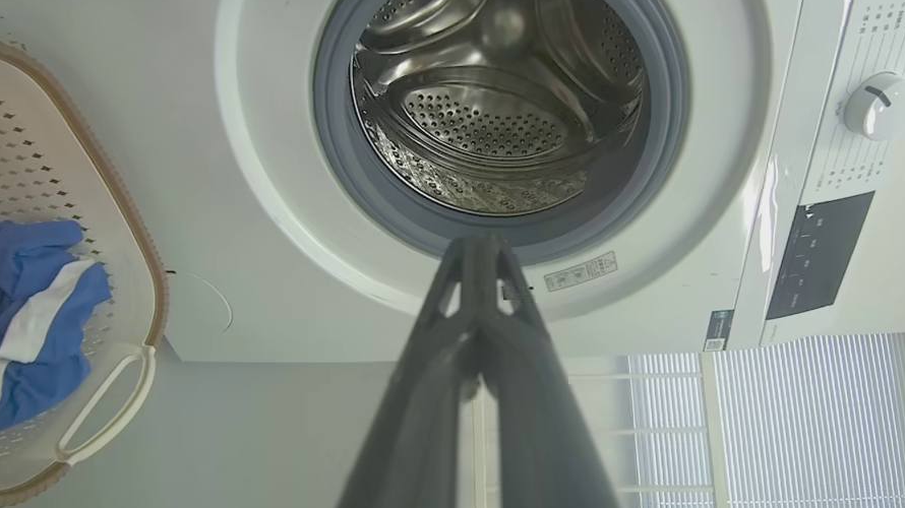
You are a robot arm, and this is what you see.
Which way must the washing machine @ (387, 58) move to reach the white knob, left or right?
right
So the gripper opens to 5 inches. Is the white knob narrow enough for it?
Yep.
Is the washing machine @ (387, 58) closer to the camera than the white knob? Answer closer if so, farther if not.
farther
